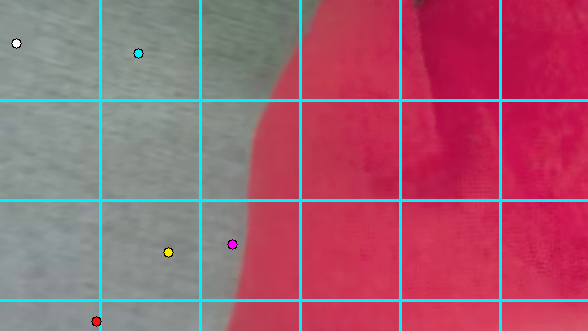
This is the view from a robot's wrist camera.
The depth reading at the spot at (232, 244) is 13.4 cm.
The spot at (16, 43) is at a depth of 12.7 cm.
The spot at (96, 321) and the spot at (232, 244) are 3.7 cm apart.
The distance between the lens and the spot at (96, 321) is 14.1 cm.
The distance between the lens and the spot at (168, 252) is 13.6 cm.
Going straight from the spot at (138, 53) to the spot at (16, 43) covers 2.6 cm.
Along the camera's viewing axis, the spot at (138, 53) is 12.5 cm out.
